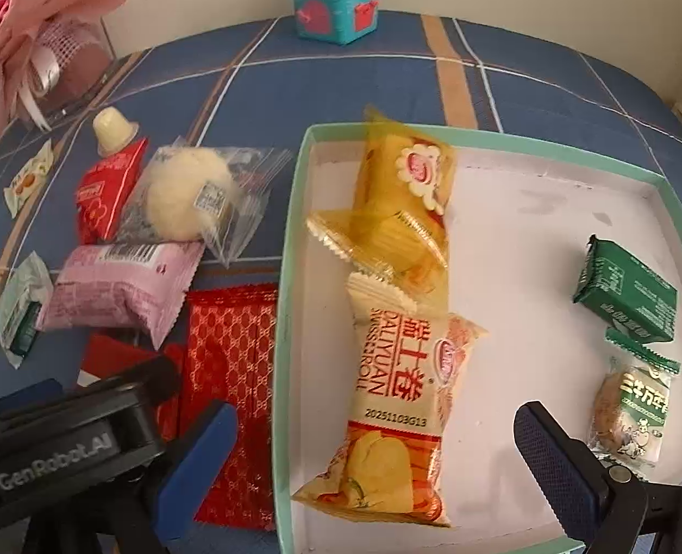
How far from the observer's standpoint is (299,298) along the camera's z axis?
0.523ft

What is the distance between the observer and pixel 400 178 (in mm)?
137

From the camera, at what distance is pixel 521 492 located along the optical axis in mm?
119

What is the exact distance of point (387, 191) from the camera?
0.455 ft

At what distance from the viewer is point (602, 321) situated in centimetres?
15.2

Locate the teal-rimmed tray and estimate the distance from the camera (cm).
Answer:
(288, 302), 14.6 cm

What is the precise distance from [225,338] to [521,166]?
0.21m

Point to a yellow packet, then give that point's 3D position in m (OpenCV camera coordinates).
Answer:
(400, 199), at (0.024, -0.033, 0.135)

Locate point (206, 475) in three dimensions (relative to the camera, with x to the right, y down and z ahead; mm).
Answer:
(-40, 55, 78)

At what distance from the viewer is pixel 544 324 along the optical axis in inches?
6.09

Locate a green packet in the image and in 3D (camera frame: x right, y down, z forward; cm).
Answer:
(628, 291), at (15.5, 0.4, 13.2)

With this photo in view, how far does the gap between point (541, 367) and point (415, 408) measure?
0.286 feet

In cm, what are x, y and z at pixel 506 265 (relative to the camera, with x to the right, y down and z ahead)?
(9.2, -0.8, 17.1)

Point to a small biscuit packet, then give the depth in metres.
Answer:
(633, 405), 0.110 metres

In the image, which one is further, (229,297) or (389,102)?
(389,102)

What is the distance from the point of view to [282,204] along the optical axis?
0.20 metres

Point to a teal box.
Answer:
[335,3]

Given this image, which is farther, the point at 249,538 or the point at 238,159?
the point at 238,159

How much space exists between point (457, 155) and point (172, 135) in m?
0.23

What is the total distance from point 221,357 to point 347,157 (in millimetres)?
139

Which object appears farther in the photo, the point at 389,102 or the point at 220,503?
the point at 389,102

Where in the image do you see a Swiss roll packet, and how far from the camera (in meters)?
(400, 400), 0.107 meters

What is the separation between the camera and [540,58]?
294mm
